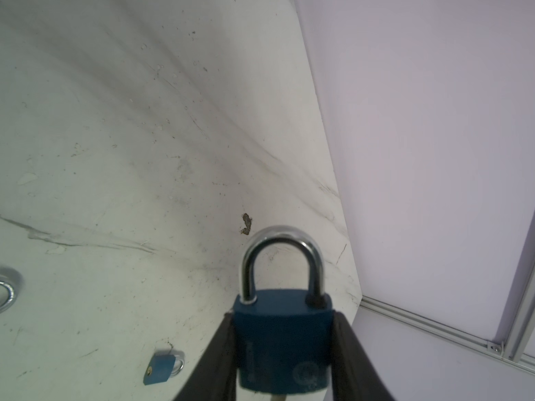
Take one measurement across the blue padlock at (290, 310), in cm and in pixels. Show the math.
Physical span ≈ 3.7 cm
Edge pixels: (233, 310), (332, 310)
Span in pixels = 332 - 233 = 99 px
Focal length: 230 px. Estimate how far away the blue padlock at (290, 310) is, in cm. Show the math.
Depth = focal length * physical span / span in pixels = 230 * 3.7 / 99 = 8.6 cm
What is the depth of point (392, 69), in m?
0.39
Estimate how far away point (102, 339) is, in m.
0.22
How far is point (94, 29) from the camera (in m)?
0.19
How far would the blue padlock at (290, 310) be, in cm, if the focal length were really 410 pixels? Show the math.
Depth = focal length * physical span / span in pixels = 410 * 3.7 / 99 = 15.3 cm
